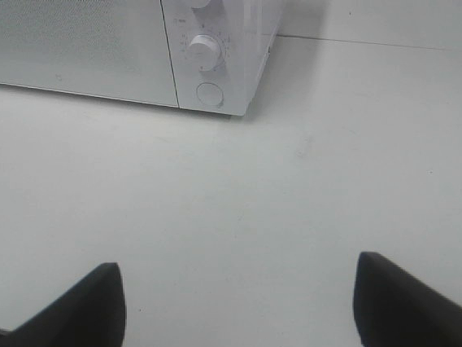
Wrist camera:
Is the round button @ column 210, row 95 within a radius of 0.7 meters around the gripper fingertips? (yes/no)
yes

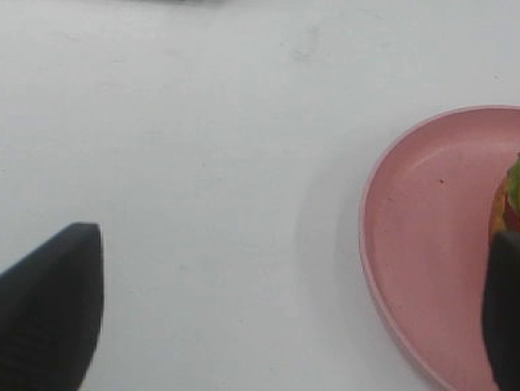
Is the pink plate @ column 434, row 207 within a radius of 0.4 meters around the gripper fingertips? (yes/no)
yes

